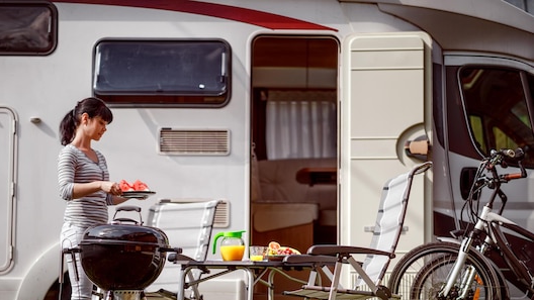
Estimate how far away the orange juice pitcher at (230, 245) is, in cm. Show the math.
Endpoints: (212, 245), (245, 245)
True size ≈ 16.7 cm
Size in the image = 245 - 212 = 33 px
Focal length ≈ 1810 px
Depth = focal length · true size / size in the image = 1810 · 16.7 / 33 = 916.0 cm
